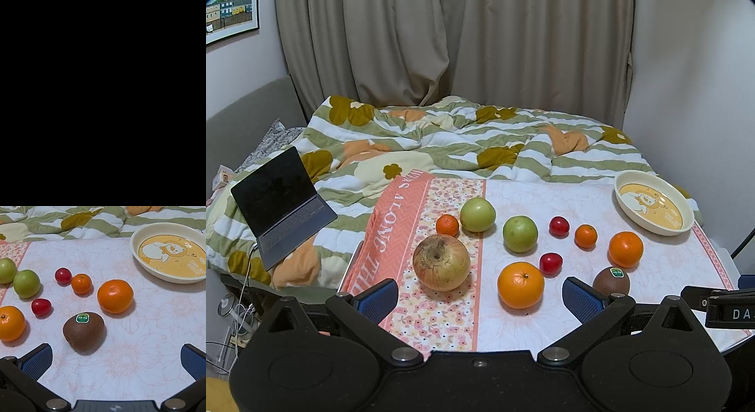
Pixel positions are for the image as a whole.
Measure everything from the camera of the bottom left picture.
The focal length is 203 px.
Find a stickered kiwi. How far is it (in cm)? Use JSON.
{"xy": [83, 333], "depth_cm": 27.6}
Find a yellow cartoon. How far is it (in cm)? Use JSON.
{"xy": [175, 251], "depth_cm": 43.6}
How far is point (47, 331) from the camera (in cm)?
31.7
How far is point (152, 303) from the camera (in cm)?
35.1
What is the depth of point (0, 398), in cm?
5.3
